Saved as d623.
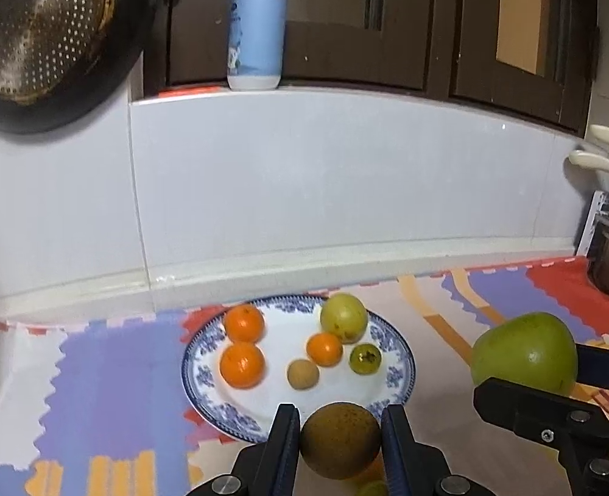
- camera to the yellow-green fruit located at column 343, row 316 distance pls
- 36 centimeters.
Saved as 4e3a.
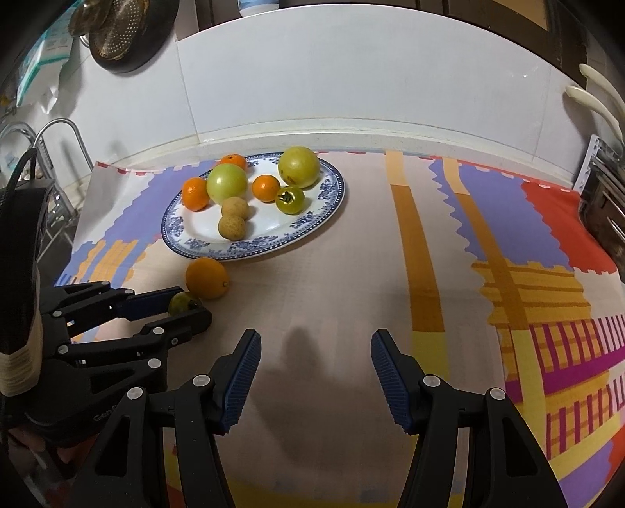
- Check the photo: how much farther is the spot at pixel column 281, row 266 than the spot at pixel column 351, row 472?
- 10 centimeters.
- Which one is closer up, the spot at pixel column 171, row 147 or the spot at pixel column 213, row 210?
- The spot at pixel column 213, row 210.
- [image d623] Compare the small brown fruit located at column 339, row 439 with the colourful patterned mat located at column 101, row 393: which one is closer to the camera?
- The small brown fruit.
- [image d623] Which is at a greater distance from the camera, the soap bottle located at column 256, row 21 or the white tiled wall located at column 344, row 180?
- The white tiled wall.
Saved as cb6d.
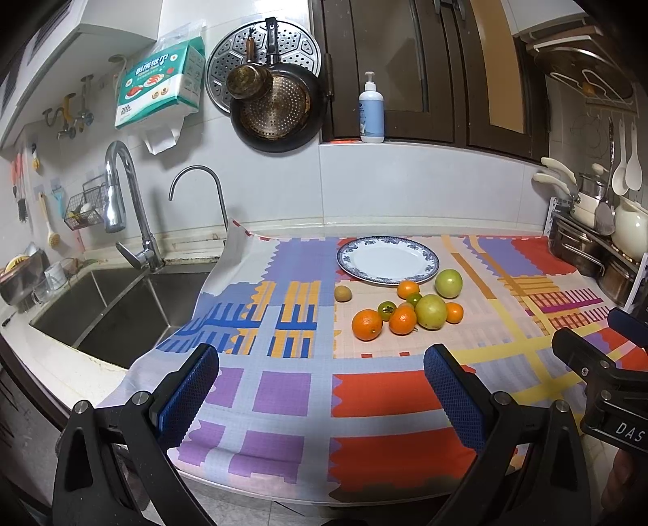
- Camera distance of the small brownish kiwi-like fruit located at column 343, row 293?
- 40 centimeters.
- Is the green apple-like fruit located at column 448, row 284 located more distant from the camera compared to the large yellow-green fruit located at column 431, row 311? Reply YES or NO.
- YES.
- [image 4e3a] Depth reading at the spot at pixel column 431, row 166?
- 30 centimeters.
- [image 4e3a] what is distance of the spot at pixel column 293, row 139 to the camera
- 32 centimeters.
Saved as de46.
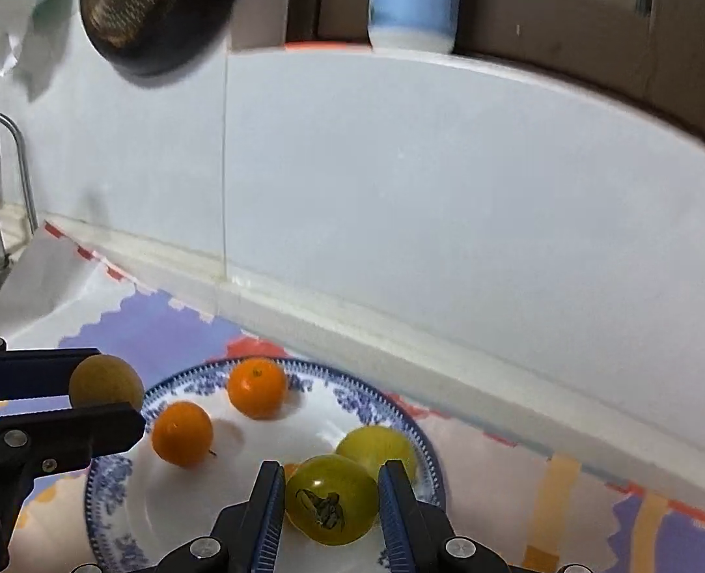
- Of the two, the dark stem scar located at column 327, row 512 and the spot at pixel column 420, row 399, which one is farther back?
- The spot at pixel column 420, row 399.
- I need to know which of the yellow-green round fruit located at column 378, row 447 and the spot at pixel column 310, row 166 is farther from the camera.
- The spot at pixel column 310, row 166.
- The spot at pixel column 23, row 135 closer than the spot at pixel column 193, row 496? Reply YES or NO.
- NO.
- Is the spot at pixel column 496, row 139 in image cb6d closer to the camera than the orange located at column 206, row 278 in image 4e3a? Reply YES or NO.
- NO.
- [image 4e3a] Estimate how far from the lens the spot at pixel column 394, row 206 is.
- 25 centimeters.
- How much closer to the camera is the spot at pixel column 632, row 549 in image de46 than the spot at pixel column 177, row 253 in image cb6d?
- 48 centimeters.
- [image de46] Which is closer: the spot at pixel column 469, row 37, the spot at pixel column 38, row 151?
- The spot at pixel column 469, row 37.
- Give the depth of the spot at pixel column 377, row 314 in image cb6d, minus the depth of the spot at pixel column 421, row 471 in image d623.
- 25 centimeters.
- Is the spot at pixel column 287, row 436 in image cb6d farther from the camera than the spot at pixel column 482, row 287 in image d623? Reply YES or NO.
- NO.
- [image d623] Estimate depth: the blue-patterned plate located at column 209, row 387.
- 30 centimeters.
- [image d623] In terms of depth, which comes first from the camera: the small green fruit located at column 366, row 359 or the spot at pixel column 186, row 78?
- The small green fruit located at column 366, row 359.
